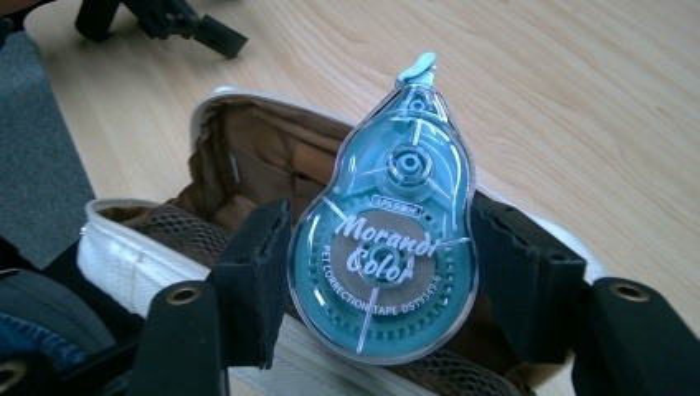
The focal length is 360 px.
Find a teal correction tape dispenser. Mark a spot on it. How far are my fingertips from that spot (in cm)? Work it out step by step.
Where the fingertips would meet: at (377, 218), depth ≈ 11.2 cm
Teal correction tape dispenser: at (382, 263), depth ≈ 8.1 cm
Ahead = object depth - fingertip depth = 8.1 - 11.2 = -3.1 cm
Right of the fingertips ≈ -0.1 cm
Down from the fingertips ≈ 0.8 cm
Distance = √(ahead² + right² + down²) = √((-3.1)² + (-0.1)² + 0.8²) = 3.2 cm
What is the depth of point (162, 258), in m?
0.14
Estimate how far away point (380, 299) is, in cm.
8.1
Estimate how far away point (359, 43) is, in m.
0.34
